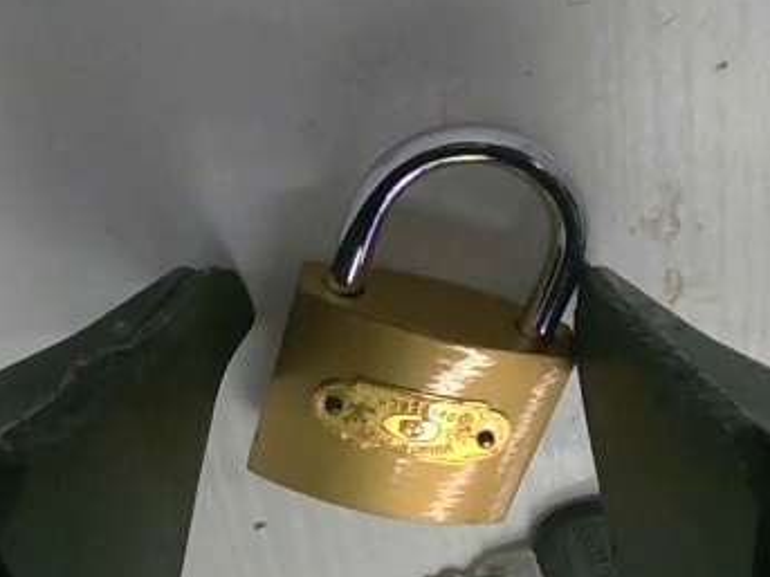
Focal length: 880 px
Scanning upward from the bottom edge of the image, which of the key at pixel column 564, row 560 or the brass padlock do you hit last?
the brass padlock
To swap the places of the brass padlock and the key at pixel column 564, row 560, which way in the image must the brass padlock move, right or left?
right
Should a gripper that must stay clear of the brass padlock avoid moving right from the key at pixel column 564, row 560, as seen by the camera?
no
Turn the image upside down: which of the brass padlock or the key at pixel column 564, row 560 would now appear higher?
the key
